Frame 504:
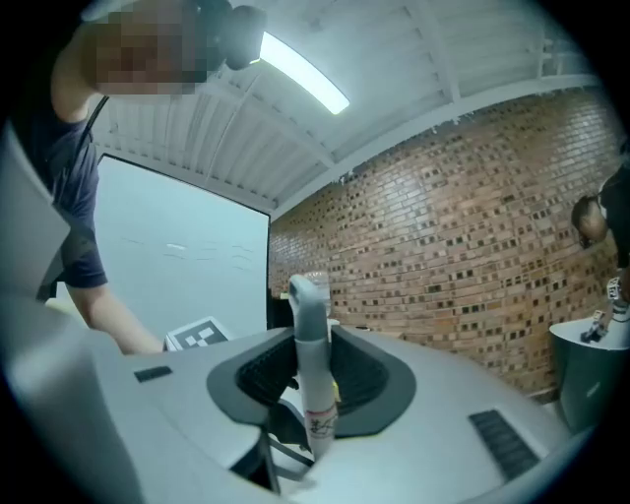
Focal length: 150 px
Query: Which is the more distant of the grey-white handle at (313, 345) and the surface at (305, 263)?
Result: The surface at (305, 263)
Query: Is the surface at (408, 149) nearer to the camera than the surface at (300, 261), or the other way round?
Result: The surface at (408, 149)
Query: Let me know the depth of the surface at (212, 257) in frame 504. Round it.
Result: 72cm
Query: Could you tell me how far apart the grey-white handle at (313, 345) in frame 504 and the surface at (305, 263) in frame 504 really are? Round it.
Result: 176cm
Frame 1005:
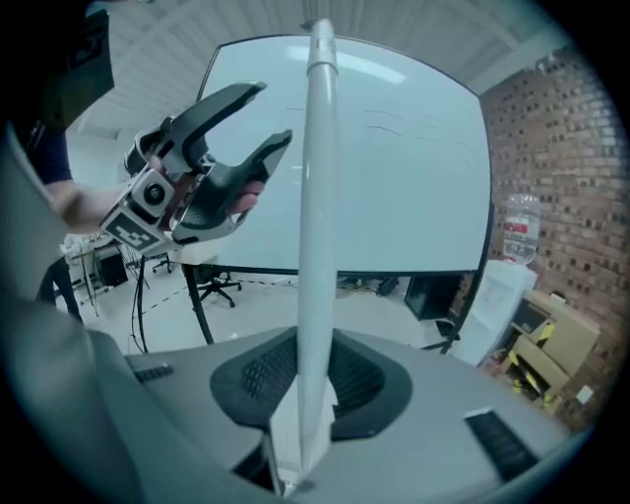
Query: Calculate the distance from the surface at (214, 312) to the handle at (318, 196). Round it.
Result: 183cm
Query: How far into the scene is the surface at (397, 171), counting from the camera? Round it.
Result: 36cm
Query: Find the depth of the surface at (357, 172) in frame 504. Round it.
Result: 150cm
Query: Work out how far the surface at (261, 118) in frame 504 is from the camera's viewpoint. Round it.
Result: 114cm
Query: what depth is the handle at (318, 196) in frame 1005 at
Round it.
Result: 8cm
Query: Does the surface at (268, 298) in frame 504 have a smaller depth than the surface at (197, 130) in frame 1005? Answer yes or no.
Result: No
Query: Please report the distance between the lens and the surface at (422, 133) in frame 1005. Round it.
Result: 33cm
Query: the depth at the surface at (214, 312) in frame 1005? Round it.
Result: 136cm
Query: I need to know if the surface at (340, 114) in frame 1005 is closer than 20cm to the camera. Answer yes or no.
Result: No
